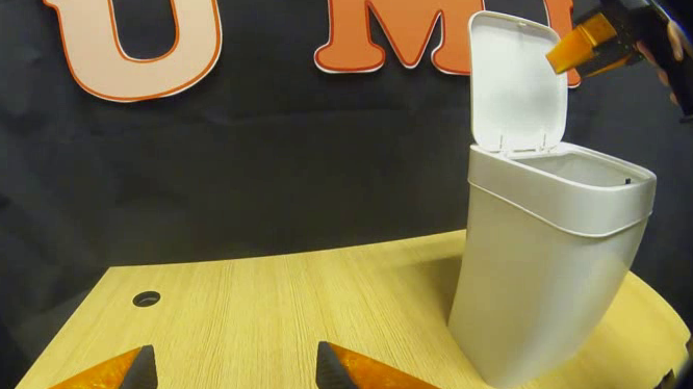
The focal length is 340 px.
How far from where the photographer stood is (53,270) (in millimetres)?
431

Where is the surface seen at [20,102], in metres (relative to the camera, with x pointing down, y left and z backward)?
(-0.192, 0.505, -0.327)

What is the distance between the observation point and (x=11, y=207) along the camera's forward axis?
36.4cm

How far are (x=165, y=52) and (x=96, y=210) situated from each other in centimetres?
32.5

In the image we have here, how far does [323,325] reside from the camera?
0.458 metres

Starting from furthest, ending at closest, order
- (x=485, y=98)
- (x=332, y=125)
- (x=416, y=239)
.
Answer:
(x=416, y=239) → (x=332, y=125) → (x=485, y=98)

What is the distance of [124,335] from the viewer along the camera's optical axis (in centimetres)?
38.2

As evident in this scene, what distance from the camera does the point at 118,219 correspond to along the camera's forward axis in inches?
18.15

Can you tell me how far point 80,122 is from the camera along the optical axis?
15.13 inches

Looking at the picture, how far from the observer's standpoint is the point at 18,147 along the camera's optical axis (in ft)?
1.142

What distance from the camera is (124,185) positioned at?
44.5cm

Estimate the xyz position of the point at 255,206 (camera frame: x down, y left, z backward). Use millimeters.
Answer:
(22, 148, -528)

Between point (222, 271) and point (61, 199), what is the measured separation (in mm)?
332

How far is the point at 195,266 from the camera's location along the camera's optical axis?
0.566 meters

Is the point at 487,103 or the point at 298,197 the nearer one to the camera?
the point at 487,103

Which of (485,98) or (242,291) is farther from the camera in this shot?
(242,291)

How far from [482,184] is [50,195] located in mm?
647

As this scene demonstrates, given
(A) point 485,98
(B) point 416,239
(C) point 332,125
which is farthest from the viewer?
(B) point 416,239

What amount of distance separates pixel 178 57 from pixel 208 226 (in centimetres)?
31.5

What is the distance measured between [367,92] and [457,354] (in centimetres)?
45.4

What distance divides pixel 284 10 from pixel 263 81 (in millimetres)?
130

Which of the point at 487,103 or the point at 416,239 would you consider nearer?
the point at 487,103

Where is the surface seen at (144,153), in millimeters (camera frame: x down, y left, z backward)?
(-77, 304, -438)
